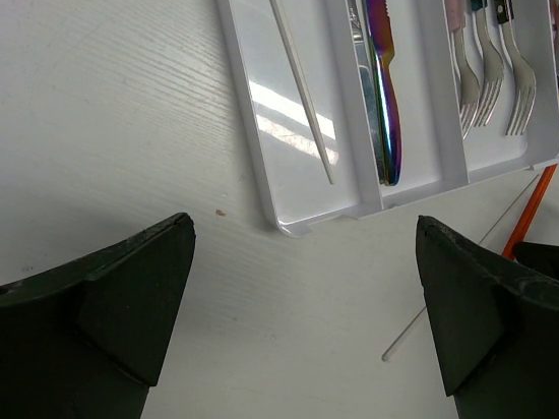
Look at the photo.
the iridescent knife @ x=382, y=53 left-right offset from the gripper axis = right 2 inches
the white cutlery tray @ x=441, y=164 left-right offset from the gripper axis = right 4 inches
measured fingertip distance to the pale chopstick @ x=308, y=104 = 6 inches
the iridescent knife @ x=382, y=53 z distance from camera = 12 inches
